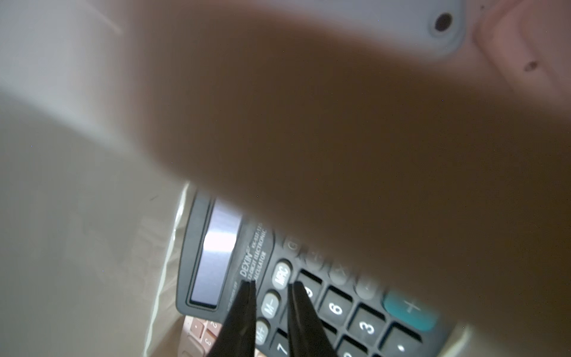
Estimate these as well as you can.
Input: How far is the surface at 319,316 from me, looking through this camera? (in cm)
Output: about 12.1cm
Input: The surface at 333,337 from the surface at 213,268, distance? (in cm)
Output: about 8.5cm
Input: How much is the distance from the surface at 260,323 to the surface at 319,316? (in cm)
Output: about 4.2cm
Input: From this vantage point, how far off is the surface at 320,300? (in cm)
Output: about 12.0cm
Input: What's the distance from my viewpoint to the surface at 213,268? (in cm)
Output: about 13.5cm
Input: Please estimate how far the surface at 197,197 lies from the surface at 227,246. (in cm)
Output: about 3.6cm
Input: Along the viewing direction, how far away is the surface at 260,323? (in cm)
Output: about 13.5cm
